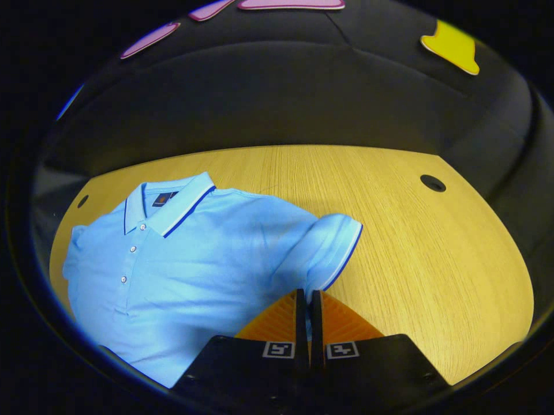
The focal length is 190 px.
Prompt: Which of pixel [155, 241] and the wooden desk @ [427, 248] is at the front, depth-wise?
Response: the wooden desk @ [427, 248]

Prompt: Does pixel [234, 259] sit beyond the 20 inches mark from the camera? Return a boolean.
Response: false

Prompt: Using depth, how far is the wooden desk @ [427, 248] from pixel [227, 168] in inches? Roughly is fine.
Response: about 13 inches

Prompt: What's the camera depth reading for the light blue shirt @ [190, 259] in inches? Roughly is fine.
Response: about 7 inches

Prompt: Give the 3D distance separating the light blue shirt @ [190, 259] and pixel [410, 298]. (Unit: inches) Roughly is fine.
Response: about 9 inches

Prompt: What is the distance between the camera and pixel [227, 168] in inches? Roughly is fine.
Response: about 12 inches

